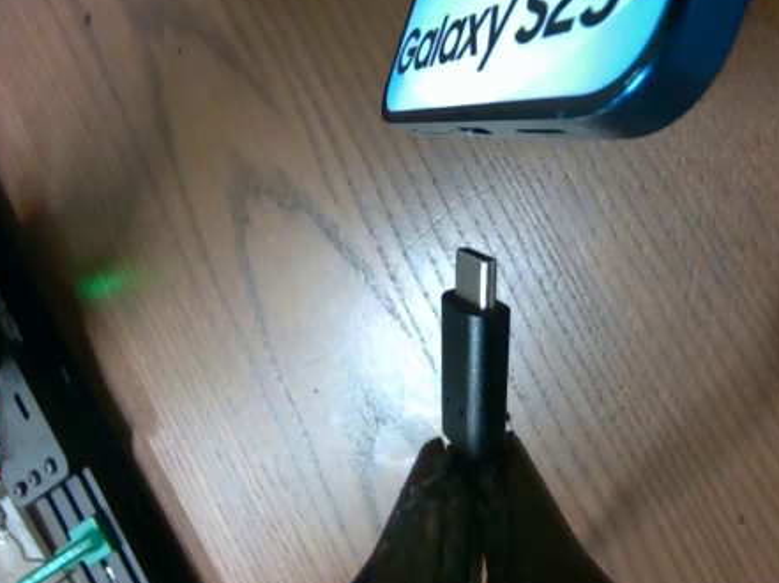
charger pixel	(474,364)
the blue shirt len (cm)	no blue shirt in view
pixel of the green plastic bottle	not in view
